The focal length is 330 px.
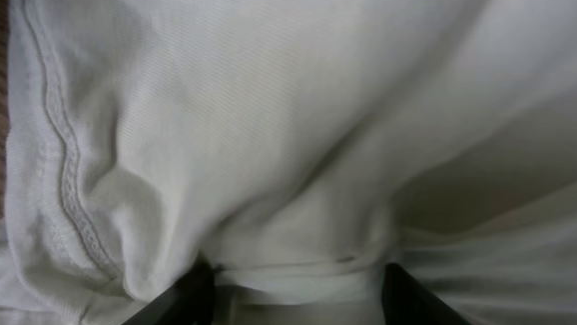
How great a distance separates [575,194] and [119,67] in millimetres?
130

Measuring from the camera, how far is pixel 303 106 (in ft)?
0.276

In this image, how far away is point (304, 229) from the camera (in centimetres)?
9.5

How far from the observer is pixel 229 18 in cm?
8.4

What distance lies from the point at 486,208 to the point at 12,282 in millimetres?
166

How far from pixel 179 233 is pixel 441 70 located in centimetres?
8.8

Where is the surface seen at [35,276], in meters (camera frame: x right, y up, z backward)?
(-0.090, -0.040, -0.117)

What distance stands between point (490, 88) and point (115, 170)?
11.0 cm

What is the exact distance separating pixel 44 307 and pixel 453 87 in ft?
0.524

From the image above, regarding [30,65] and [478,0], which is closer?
[478,0]

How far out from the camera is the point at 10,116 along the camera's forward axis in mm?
105

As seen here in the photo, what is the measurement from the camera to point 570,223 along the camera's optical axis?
8.3 centimetres

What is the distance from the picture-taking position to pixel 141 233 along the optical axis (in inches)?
4.17

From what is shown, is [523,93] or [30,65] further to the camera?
[30,65]

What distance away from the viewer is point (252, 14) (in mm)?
83

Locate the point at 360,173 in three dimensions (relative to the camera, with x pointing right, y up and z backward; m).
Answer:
(0.020, -0.003, -0.089)

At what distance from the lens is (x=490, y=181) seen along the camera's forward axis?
0.085m

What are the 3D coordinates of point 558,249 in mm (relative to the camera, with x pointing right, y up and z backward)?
(75, -24, -85)

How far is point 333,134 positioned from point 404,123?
0.062 feet

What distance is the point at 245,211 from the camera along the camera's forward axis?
0.321 ft

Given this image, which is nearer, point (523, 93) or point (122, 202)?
point (523, 93)
